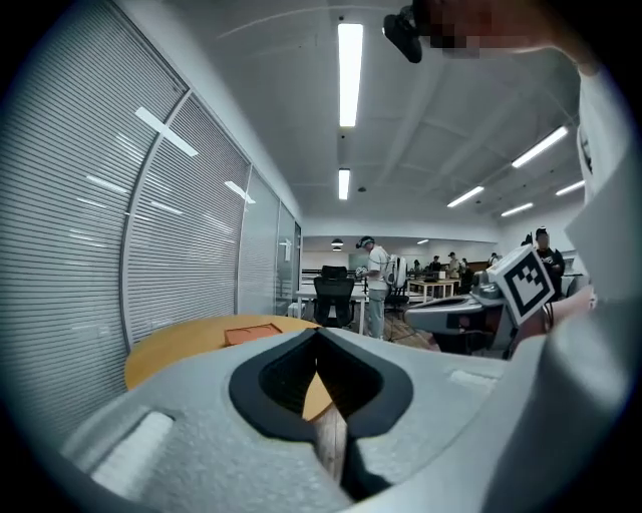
Operator: which one is more distant point 411,198 or the box at 252,332
Robot: Point 411,198.
Operator: How much farther from the camera is point 375,190 than point 227,180?
Robot: Roughly 3.12 m.
Operator: Given point 380,189 and point 239,288, return the one closer to the camera.
Robot: Point 239,288.
Operator: What is the distance between point 239,288 and the box at 252,332, measured point to point?
Robot: Roughly 1.05 m.
Operator: Camera distance of point 330,139?
Robot: Roughly 2.54 m.
Operator: Where along the depth axis is point 398,244, counting from the camera?
Robot: Roughly 5.47 m.
